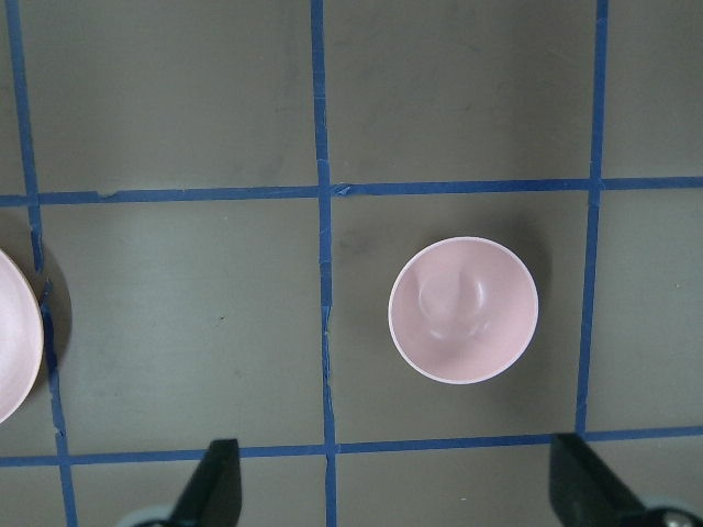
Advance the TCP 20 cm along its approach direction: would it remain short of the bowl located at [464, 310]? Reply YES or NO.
YES
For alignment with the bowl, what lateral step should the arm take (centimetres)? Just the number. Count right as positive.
+8.3
